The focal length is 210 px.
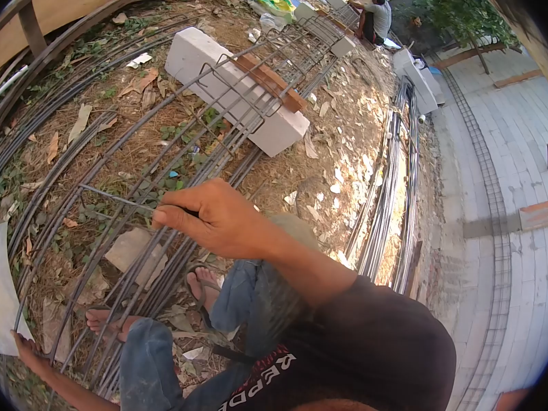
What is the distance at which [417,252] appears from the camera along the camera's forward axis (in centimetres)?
157.7

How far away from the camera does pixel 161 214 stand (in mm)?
191

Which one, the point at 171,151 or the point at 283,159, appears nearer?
the point at 171,151

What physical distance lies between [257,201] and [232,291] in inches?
15.37

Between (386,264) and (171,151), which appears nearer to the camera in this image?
(171,151)

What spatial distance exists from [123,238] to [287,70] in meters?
1.141

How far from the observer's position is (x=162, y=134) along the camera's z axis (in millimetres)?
603

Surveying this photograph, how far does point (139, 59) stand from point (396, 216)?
1.840 meters

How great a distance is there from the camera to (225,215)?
202 millimetres

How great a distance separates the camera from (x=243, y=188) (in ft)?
2.516

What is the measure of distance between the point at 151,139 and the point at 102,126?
0.602 feet

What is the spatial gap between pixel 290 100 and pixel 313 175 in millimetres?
435

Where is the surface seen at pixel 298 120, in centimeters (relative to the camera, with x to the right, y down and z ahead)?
(8.6, -29.4, 69.0)

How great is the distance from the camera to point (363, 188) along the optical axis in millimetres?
1235

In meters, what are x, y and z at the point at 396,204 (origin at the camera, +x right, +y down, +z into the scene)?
(0.968, -0.006, 1.460)

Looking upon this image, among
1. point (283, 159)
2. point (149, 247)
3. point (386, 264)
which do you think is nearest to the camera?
point (149, 247)

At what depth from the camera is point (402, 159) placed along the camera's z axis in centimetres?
172.6

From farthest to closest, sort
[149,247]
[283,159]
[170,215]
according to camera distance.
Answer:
1. [283,159]
2. [149,247]
3. [170,215]

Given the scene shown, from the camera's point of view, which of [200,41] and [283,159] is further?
[283,159]

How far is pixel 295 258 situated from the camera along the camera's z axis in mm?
253

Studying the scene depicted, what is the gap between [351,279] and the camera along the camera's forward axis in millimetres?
332

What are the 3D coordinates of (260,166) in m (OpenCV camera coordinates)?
(-0.051, -0.153, 0.828)

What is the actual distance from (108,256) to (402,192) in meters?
1.954
